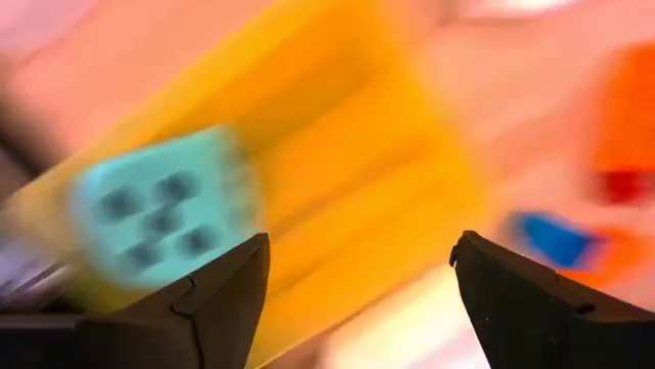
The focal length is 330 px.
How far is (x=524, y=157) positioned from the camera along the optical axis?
284 millimetres

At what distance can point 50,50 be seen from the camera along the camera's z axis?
0.744 ft

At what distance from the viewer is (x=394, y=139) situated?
0.27 meters

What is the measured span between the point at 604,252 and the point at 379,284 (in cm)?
20.3

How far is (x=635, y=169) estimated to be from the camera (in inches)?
10.82

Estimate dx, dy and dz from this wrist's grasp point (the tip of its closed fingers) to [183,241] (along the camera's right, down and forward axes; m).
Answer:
(-0.091, 0.011, 0.074)

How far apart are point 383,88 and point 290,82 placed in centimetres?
7.1

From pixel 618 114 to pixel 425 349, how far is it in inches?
10.67

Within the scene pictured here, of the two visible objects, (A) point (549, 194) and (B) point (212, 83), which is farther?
(A) point (549, 194)

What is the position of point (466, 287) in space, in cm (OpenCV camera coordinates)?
(3.9, 2.9, 9.6)

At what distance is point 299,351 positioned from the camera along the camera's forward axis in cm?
31.9

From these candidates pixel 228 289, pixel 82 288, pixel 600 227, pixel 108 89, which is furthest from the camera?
pixel 600 227

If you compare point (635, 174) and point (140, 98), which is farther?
point (635, 174)

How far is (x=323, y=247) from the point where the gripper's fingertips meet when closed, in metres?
0.18

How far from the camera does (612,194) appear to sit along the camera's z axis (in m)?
0.29

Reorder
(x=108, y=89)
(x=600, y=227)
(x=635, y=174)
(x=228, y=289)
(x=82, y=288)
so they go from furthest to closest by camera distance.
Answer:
(x=600, y=227) → (x=635, y=174) → (x=108, y=89) → (x=82, y=288) → (x=228, y=289)

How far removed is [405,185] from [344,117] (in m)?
0.08

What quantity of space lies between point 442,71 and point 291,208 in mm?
162

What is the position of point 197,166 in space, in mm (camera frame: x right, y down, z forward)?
(-71, -11, 177)

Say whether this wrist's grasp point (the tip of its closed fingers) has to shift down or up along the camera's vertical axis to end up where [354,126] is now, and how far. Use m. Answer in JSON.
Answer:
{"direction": "up", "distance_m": 0.067}

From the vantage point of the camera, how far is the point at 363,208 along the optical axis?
0.927 feet

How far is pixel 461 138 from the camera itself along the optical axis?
0.27 metres

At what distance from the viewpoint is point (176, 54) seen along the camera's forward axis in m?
0.24

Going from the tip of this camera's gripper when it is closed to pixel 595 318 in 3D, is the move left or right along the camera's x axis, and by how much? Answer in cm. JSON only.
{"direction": "right", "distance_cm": 3.5}

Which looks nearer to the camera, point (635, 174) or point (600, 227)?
point (635, 174)

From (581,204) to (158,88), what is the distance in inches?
14.74

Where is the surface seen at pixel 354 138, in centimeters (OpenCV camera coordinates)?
(1.9, -3.9, 26.5)
